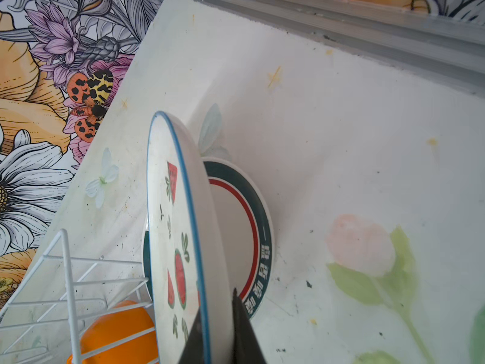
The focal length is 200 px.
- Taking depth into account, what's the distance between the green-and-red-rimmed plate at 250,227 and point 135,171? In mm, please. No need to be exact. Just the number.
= 250
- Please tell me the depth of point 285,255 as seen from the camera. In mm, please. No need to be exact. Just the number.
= 189
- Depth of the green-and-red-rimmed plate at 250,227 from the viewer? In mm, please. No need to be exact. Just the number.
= 163
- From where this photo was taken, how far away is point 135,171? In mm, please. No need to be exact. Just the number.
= 324
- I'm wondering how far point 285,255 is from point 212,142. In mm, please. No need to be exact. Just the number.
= 147
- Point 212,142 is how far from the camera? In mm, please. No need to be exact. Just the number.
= 251
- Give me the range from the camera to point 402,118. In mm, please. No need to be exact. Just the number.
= 173
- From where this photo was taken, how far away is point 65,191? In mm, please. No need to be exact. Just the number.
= 461
